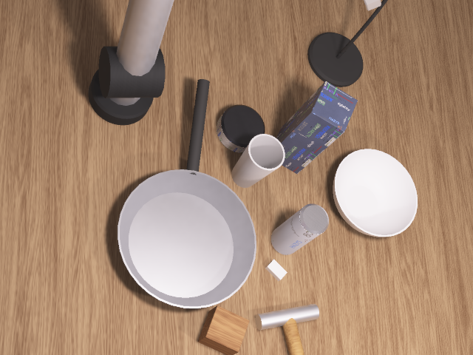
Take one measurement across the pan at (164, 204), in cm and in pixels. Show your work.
Physical span ≈ 20.1 cm
Edges: (119, 219), (227, 185)
Span in pixels = sqrt((227 - 119)^2 + (219 - 185)^2) = 113 px
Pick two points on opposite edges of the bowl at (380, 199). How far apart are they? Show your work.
Physical span ≈ 16.9 cm
Edges: (342, 161), (407, 226)
Span in pixels = sqrt((407 - 342)^2 + (226 - 161)^2) = 92 px
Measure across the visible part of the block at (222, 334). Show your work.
Physical span ≈ 6.6 cm
Edges: (216, 350), (231, 312)
Span in pixels = sqrt((231 - 216)^2 + (350 - 312)^2) = 41 px
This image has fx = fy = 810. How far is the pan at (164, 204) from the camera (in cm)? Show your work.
Distance = focal length * physical span / span in pixels = 810 * 20.1 / 113 = 144.1 cm
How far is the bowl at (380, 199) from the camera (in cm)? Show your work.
Distance = focal length * physical span / span in pixels = 810 * 16.9 / 92 = 148.8 cm
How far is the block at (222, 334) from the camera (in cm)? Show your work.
Distance = focal length * physical span / span in pixels = 810 * 6.6 / 41 = 130.4 cm
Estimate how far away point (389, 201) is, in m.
1.551
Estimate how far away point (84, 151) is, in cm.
139.0
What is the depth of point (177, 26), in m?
1.545
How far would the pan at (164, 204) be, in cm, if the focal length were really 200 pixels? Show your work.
Distance = focal length * physical span / span in pixels = 200 * 20.1 / 113 = 35.6 cm
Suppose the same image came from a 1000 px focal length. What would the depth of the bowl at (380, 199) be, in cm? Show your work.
Distance = focal length * physical span / span in pixels = 1000 * 16.9 / 92 = 183.7 cm
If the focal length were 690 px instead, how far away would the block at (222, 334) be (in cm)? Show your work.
Distance = focal length * physical span / span in pixels = 690 * 6.6 / 41 = 111.1 cm
